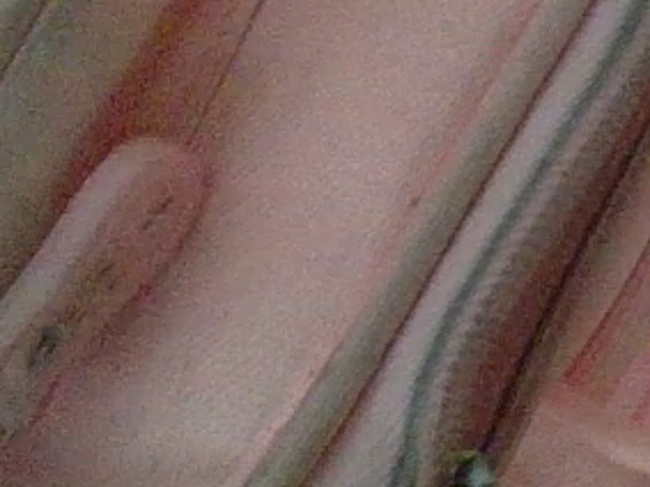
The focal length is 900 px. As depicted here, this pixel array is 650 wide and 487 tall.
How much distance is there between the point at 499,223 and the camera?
84 millimetres

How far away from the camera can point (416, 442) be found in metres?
0.085

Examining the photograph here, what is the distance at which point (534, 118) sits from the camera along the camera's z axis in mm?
84

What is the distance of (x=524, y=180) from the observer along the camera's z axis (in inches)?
3.29
